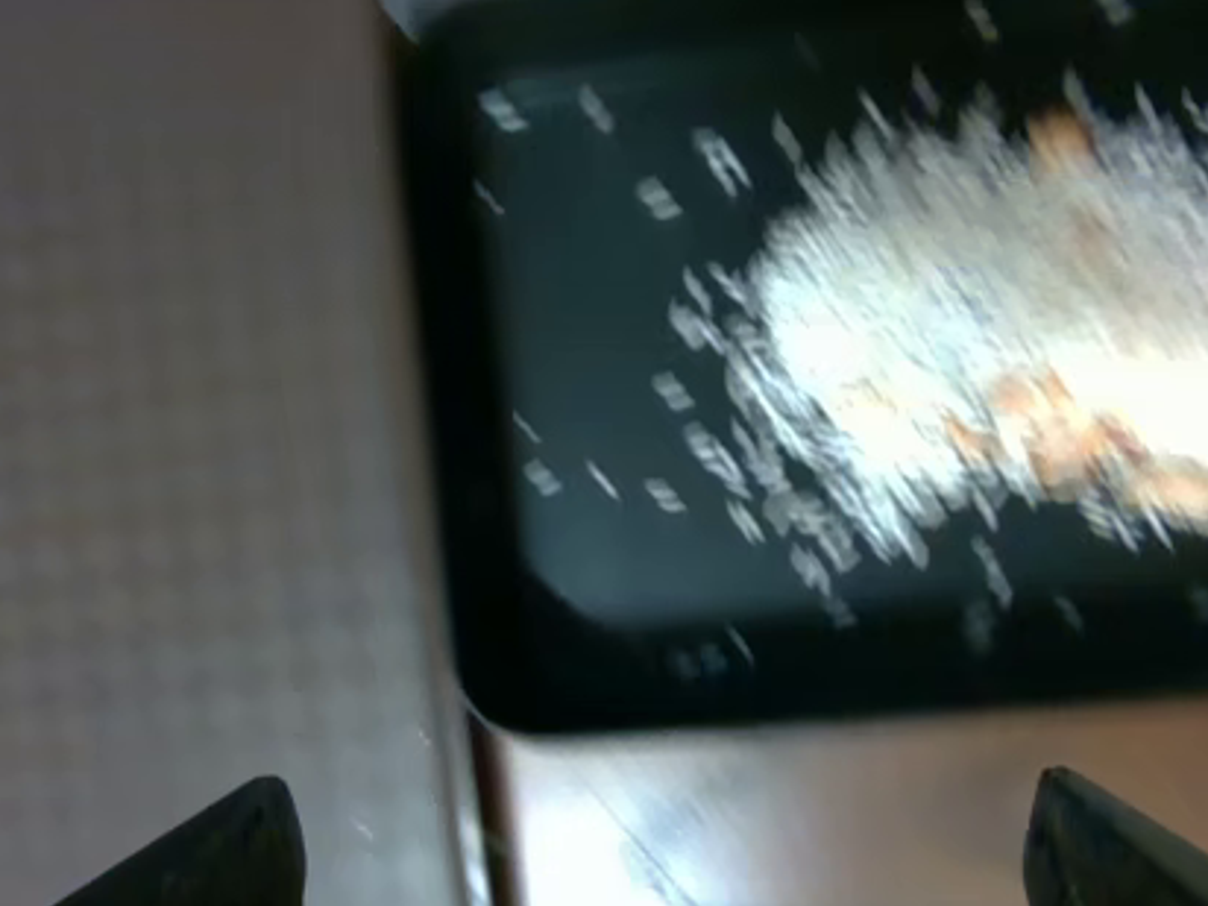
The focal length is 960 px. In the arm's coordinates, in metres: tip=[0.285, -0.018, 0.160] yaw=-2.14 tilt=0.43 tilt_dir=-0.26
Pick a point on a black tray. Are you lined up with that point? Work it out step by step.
Black tray: at (637, 620)
Going straight down, the gripper lands at: (732, 623)
Gap right in the image ≈ -0.027 m
Gap up in the image ≈ 0.001 m
Image right, in the arm's axes = (cos(yaw), sin(yaw)) = (cos(-2.14), sin(-2.14)) = (-0.539, -0.842)
Image up, in the arm's axes = (-sin(yaw), cos(yaw)) = (0.842, -0.539)
Move = gap right · image right + gap up · image up = -0.027 · (-0.539, -0.842) + 0.001 · (0.842, -0.539) = (0.015, 0.022) m
Target = tip + move = (0.285, -0.018) + (0.015, 0.022) = (0.300, 0.004) m
Length of the move = √(0.015² + 0.022²) = 0.027 m
Lined up (within 0.02 m)? 0.027 ≥ 0.02, so no
